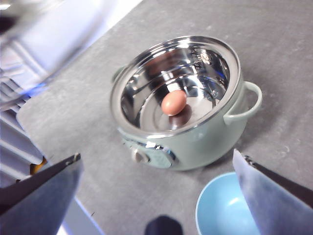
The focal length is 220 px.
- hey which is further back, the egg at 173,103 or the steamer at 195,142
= egg
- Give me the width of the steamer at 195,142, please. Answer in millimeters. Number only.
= 230
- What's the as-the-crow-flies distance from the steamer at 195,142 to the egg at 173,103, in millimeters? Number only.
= 112
